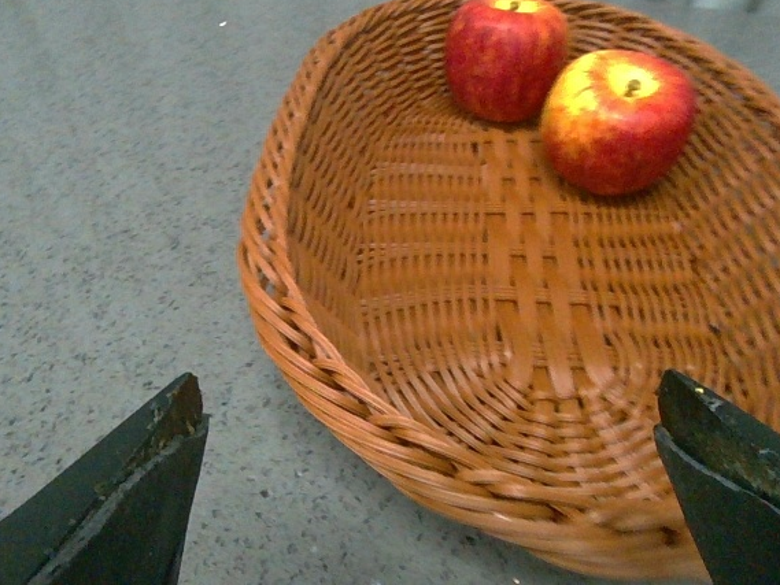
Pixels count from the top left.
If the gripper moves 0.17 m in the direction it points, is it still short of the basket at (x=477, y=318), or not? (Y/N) N
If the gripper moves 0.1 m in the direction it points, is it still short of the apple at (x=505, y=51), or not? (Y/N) Y
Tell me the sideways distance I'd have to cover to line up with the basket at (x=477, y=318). About 3.7 cm to the right, I think.
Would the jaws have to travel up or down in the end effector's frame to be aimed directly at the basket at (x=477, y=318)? Go down.
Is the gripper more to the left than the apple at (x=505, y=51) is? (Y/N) Y
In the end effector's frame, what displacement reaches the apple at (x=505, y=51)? Move 6.3 cm to the right, 2.3 cm up and 23.1 cm forward.
